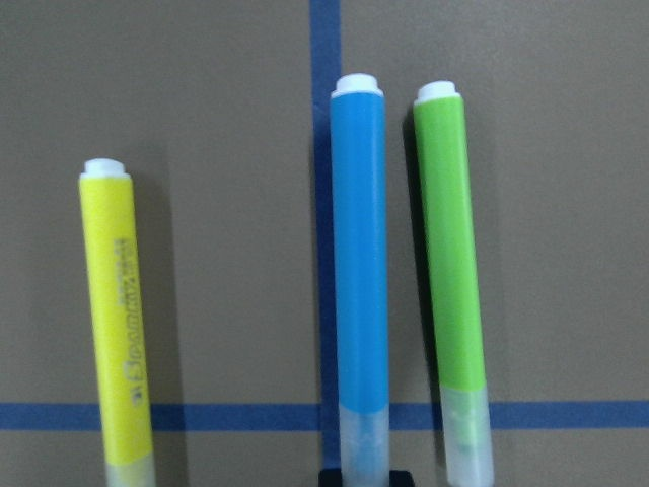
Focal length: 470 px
Tell me the distance from the viewpoint to the spot at pixel (583, 447). Give it in centimeters. Roughly is fine. Digits only.
Answer:
16
the spot at pixel (362, 366) or the spot at pixel (543, 360) nearer to camera
Answer:
spot at pixel (362, 366)
Tell me the distance between the camera and the spot at pixel (449, 245). Give it in centimeters. Roughly is fine. Digits only.
Answer:
15
